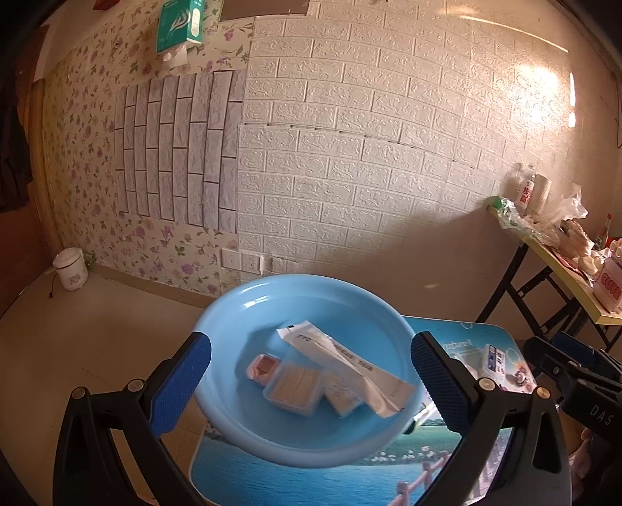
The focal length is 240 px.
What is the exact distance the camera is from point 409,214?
2.419 ft

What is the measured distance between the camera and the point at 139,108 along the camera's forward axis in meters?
0.600

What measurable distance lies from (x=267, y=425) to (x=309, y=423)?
1.96 inches

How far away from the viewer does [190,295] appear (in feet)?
3.499

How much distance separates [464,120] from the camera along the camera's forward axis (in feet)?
1.754

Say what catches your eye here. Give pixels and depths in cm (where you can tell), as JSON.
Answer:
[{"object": "light blue basin", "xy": [241, 308], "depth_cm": 29.2}, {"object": "long white sachet", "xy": [342, 358], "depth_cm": 23.6}, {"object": "white rice cooker", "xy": [70, 269]}, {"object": "small packet", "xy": [342, 397], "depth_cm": 25.4}]

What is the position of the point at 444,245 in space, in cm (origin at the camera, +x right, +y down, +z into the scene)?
(48.8, -7.0, 77.2)

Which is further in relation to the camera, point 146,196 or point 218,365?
point 146,196

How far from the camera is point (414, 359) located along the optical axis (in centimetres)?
10.2

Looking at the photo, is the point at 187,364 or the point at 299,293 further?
the point at 299,293

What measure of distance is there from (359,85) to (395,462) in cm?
82.8

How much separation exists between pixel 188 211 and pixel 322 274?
57.9 centimetres

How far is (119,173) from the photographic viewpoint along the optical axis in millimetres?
755

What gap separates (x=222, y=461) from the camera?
18.1cm

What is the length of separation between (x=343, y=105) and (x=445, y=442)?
2.614 feet

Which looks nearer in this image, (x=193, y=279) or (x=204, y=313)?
(x=204, y=313)

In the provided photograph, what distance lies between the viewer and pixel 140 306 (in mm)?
1024

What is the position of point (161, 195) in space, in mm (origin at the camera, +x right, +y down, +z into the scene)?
(-604, -275, 802)
